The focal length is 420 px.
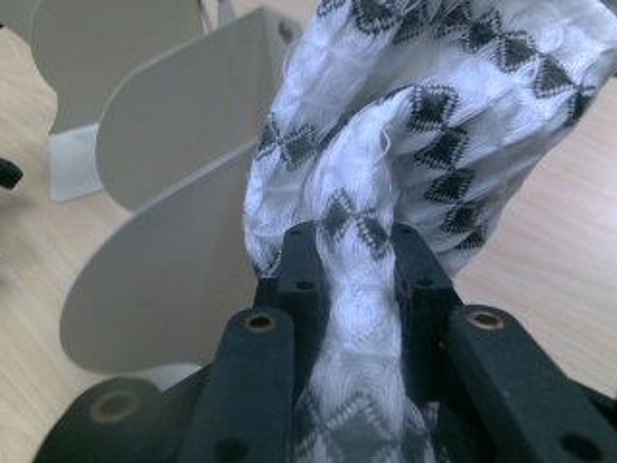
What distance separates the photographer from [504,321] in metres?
0.070

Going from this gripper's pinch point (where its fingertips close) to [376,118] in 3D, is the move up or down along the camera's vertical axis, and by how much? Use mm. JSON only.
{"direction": "up", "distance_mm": 31}

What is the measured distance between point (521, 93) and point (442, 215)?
3.3cm

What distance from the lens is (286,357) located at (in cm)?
6.1

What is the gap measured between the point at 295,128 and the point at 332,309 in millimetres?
44

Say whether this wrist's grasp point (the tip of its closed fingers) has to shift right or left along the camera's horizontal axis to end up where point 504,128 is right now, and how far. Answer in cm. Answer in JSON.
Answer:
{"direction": "right", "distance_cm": 3.4}

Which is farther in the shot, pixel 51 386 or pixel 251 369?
pixel 51 386

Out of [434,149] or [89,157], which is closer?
[434,149]

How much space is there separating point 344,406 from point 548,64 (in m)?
0.082

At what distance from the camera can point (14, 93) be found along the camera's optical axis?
0.407 m

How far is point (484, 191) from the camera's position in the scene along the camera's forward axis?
0.338 feet

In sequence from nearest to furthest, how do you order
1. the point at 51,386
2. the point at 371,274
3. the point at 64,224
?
the point at 371,274
the point at 51,386
the point at 64,224

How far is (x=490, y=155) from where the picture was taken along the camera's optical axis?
3.71 inches

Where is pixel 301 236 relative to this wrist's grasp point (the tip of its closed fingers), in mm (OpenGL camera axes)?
(-11, 5, 20)

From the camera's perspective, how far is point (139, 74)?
17.2cm

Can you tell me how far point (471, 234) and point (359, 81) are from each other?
5.2 centimetres

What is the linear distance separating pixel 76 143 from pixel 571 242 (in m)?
0.400

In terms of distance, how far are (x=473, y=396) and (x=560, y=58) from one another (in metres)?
0.074

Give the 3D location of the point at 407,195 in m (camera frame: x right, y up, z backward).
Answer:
(0.025, 0.009, -0.104)

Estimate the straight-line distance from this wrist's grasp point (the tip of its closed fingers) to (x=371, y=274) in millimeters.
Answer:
31

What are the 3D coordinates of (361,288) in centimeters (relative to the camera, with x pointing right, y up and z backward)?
(1.0, -1.1, -7.9)

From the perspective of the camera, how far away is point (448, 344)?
0.236 ft

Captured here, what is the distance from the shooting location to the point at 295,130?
9.9 centimetres

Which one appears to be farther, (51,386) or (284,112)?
(51,386)

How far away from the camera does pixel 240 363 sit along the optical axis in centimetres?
6.0

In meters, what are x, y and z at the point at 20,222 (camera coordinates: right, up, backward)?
(-0.218, 0.007, -0.315)

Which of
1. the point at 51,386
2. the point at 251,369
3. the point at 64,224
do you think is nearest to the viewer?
the point at 251,369
